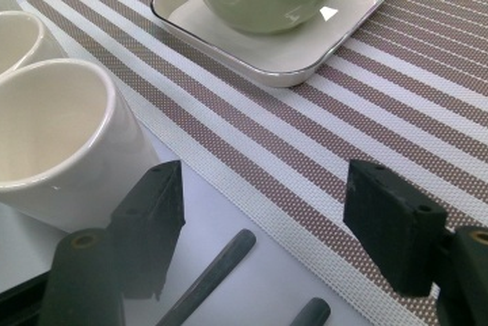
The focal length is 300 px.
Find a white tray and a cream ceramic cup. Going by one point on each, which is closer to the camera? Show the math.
White tray: at (277, 59), depth ≈ 20.5 cm
Cream ceramic cup: at (54, 154), depth ≈ 14.4 cm
Depths: 14.4 < 20.5
Answer: cream ceramic cup
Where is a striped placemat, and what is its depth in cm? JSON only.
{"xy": [412, 103], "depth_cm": 17.9}
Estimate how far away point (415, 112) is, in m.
0.175
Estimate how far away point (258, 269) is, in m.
0.140
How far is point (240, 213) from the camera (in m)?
0.155
